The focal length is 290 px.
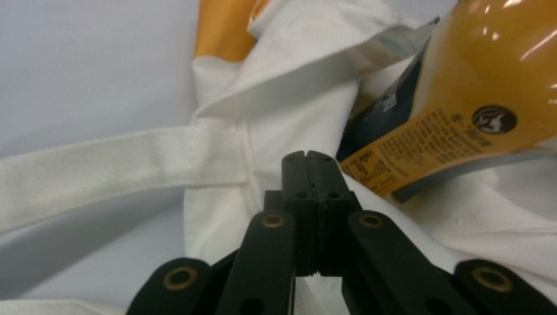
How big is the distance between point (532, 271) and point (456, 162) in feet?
0.30

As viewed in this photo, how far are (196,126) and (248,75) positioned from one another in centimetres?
3.2

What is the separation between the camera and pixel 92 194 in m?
0.10

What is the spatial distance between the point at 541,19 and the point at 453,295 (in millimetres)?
76

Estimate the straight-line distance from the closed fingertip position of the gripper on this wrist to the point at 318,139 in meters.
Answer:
0.02

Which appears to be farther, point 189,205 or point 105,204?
point 105,204

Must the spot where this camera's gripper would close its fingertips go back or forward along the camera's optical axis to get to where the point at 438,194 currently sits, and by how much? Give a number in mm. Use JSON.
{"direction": "forward", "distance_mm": 40}

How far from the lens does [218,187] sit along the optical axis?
4.51 inches

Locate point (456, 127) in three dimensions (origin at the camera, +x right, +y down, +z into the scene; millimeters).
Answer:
(59, -10, 94)

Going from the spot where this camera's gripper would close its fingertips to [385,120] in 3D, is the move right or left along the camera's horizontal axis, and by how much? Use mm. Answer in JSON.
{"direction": "right", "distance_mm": 37}

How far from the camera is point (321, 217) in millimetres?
77

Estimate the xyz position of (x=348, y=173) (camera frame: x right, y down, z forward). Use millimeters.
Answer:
(37, 9, 153)

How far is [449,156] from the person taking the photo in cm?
10.5

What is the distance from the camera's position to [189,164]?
104 mm

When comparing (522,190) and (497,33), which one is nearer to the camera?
(497,33)

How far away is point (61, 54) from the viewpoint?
0.17 metres

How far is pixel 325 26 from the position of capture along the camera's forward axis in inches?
5.18

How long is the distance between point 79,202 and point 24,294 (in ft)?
0.20

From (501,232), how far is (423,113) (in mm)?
90

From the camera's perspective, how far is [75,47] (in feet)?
0.59

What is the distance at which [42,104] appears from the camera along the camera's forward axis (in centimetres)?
16.0

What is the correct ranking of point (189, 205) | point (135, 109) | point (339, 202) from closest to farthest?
point (339, 202) → point (189, 205) → point (135, 109)

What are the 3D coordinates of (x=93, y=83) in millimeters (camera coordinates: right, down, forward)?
(-113, -46, 173)

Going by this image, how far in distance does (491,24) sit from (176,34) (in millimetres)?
190

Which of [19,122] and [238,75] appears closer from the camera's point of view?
[238,75]

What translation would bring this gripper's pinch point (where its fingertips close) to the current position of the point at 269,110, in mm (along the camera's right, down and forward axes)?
(-13, -28, 13)

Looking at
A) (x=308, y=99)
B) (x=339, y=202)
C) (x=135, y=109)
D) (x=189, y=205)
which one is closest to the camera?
(x=339, y=202)
